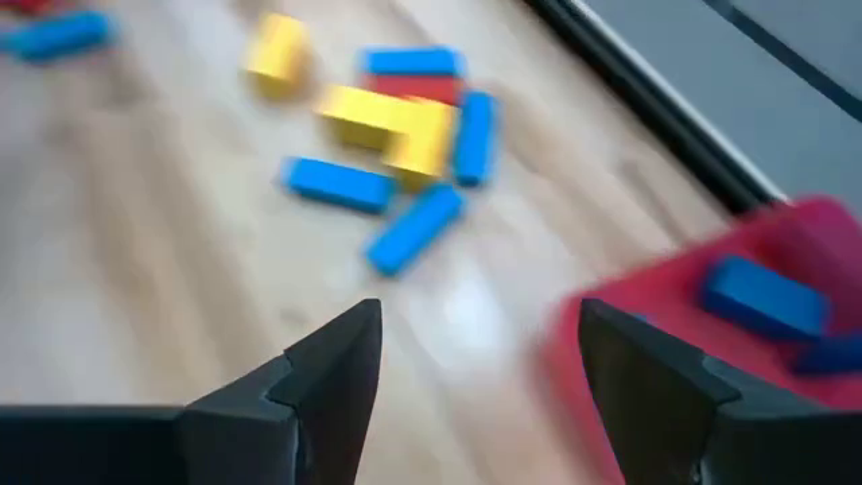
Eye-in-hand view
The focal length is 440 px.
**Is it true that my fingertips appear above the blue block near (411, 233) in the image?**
No.

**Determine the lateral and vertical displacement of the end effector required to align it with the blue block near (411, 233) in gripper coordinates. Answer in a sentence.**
The sideways and vertical offset from the gripper's axis to the blue block near (411, 233) is 28 mm to the left and 40 mm down.

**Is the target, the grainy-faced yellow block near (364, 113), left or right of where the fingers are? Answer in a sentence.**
To line up with the grainy-faced yellow block near (364, 113), the gripper must shift left.

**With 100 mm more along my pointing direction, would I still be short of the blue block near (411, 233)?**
yes

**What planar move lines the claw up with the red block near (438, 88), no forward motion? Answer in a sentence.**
Centering the claw on the red block near (438, 88) means moving it 10 mm to the left and 51 mm up.

